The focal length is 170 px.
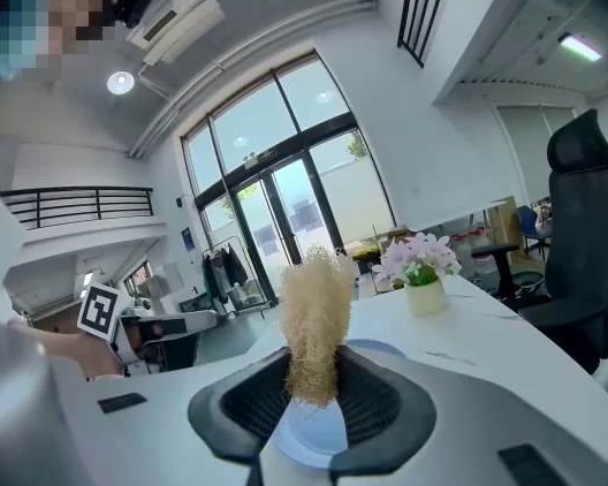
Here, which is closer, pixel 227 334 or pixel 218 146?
pixel 227 334

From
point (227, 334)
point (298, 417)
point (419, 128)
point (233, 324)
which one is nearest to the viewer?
point (298, 417)

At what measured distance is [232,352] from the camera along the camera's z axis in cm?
196.3

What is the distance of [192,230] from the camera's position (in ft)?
10.874

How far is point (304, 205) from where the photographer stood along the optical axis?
2913 mm

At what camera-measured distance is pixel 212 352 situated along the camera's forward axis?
209.7 centimetres

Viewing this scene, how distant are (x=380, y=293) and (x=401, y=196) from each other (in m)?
1.422

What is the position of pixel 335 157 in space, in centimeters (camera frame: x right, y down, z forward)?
(50.4, -141.7, 271.0)

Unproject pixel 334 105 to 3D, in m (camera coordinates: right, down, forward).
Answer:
(0.489, -2.382, 2.587)

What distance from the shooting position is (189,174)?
3533 millimetres

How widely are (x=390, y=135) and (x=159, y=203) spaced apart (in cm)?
495.5

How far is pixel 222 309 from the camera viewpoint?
331.9cm

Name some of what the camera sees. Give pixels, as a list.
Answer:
- plate (308, 426)
- sponge (314, 326)

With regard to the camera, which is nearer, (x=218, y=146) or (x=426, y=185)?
(x=426, y=185)

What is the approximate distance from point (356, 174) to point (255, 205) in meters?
1.851

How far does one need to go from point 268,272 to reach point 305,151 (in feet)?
7.407

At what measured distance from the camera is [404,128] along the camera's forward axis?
2.034m

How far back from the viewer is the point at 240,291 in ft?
11.827
